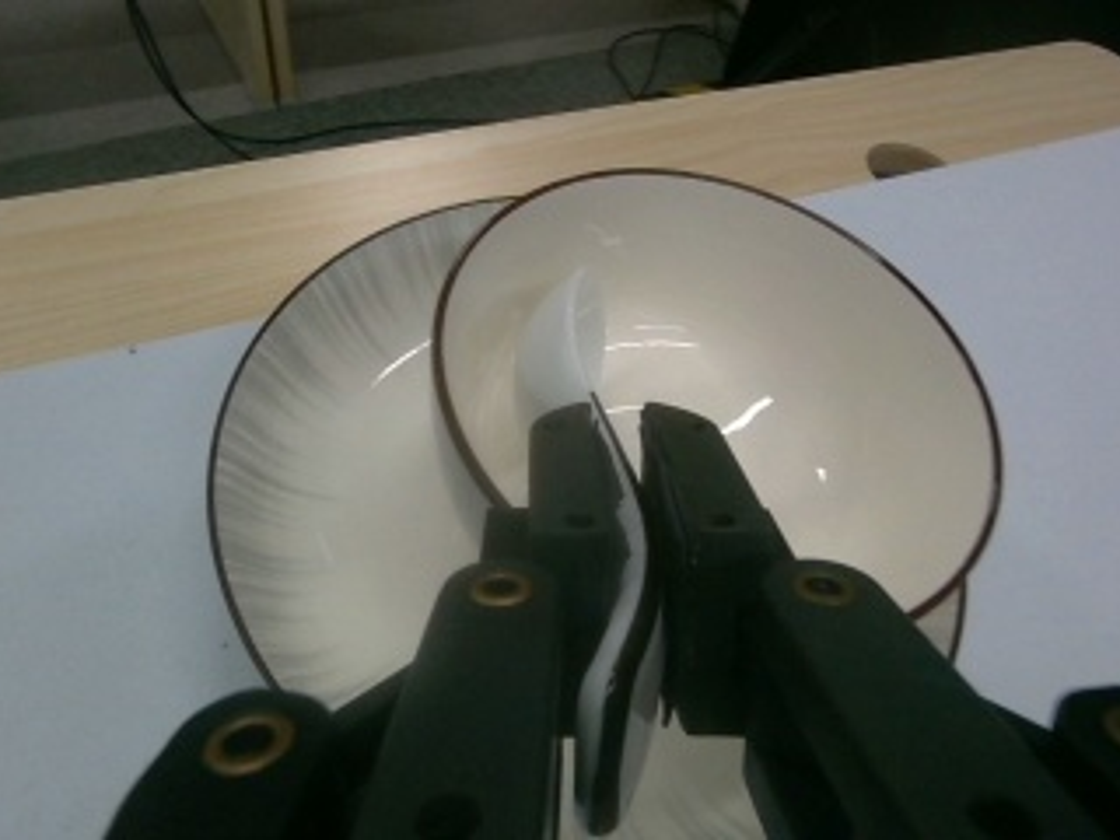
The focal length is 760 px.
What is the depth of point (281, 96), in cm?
133.4
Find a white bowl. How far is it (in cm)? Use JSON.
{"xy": [775, 334], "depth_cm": 18.7}
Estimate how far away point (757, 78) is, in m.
1.302
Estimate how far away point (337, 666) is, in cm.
16.4
